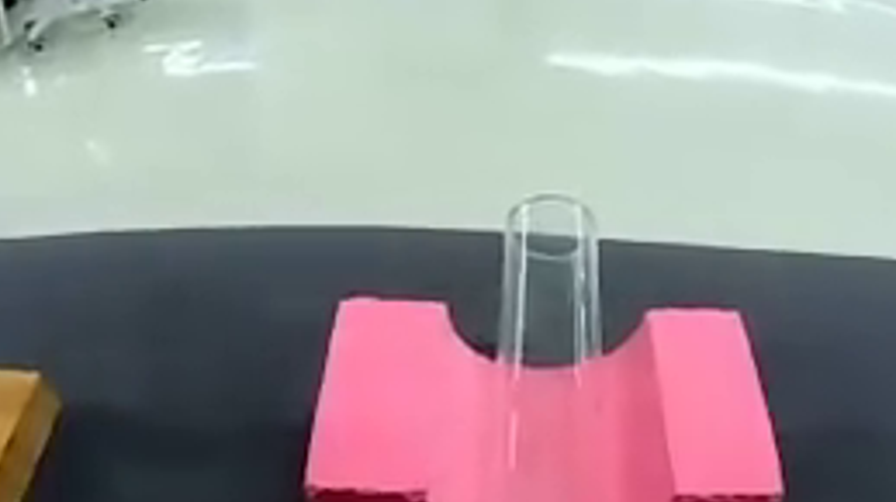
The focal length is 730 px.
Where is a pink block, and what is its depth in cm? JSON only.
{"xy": [665, 472], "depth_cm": 12.1}
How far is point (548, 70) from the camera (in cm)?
206.0
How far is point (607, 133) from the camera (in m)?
1.837
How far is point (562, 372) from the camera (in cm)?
12.9
